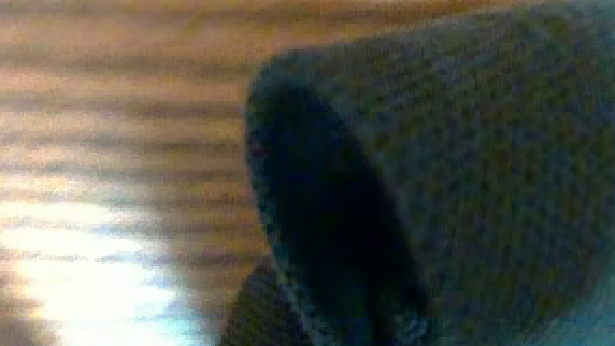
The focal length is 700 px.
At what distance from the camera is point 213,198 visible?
0.084m

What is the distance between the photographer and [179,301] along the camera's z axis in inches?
3.58

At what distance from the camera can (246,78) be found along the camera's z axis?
7.7 centimetres

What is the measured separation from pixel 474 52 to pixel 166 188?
0.129 ft

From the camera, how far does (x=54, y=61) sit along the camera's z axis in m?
0.077

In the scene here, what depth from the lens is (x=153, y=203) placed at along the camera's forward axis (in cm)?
8.4

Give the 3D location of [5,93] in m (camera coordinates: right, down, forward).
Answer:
(-0.032, -0.008, 0.078)

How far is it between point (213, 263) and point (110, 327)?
0.017m

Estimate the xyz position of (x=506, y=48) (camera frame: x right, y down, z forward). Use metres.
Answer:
(0.018, -0.011, 0.063)

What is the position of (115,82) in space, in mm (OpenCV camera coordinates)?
(-20, -9, 78)

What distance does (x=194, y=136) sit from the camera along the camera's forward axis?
0.264 feet

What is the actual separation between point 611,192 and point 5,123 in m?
0.063

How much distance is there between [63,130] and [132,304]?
0.081 ft

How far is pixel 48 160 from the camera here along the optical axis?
0.082m

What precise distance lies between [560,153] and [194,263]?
0.048 metres

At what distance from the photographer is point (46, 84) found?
0.255 feet

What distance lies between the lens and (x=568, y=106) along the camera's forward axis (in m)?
0.060
